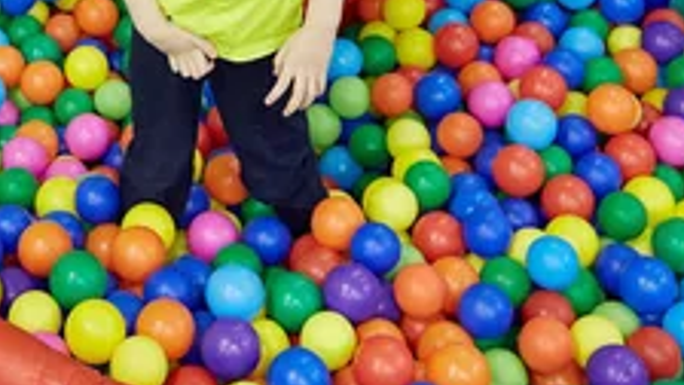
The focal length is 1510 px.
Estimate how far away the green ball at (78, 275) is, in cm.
241.0
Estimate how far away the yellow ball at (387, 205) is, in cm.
262.5
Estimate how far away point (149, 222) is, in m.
2.53
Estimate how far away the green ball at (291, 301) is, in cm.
241.0
